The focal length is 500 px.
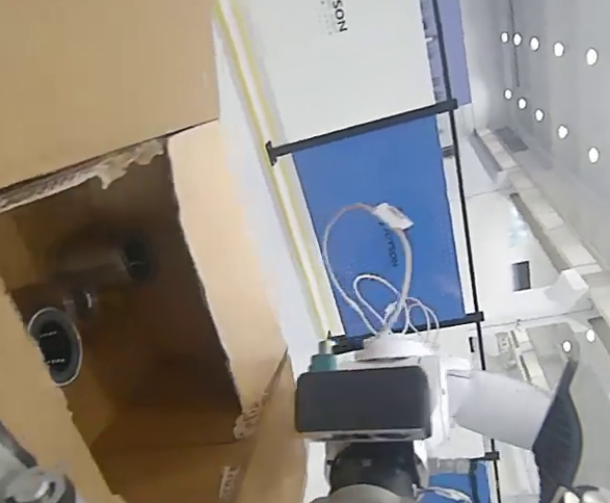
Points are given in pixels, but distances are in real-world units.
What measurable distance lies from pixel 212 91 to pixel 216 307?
0.555ft

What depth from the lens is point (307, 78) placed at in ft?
9.891

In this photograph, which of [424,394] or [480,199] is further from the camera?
[480,199]

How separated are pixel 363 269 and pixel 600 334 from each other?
450.7 cm

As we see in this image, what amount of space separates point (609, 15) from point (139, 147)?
777.3cm

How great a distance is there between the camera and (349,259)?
11.320 ft

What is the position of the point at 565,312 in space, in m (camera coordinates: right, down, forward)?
(3.433, 0.768, 6.345)

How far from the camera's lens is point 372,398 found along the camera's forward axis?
236 millimetres

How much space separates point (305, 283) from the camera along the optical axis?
354.7cm

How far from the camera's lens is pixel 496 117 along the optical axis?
7.894 metres

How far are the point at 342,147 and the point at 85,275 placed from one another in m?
2.856

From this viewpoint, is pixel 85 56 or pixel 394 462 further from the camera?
pixel 394 462

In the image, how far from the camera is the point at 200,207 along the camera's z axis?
0.385m

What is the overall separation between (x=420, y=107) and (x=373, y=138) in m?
0.317

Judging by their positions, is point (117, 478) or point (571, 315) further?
point (571, 315)

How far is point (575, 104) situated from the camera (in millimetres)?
7295

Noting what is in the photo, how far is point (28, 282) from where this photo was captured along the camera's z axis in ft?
1.305

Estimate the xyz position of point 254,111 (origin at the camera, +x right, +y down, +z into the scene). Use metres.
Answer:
(-0.300, -0.818, 3.170)

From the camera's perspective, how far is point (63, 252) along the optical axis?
420mm

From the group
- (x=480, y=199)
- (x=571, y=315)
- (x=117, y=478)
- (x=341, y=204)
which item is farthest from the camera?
(x=480, y=199)

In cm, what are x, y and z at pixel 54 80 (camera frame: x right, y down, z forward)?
(-10.3, -7.0, 22.2)

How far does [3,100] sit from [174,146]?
0.532 feet

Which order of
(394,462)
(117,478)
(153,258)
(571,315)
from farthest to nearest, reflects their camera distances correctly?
(571,315) > (153,258) > (117,478) > (394,462)
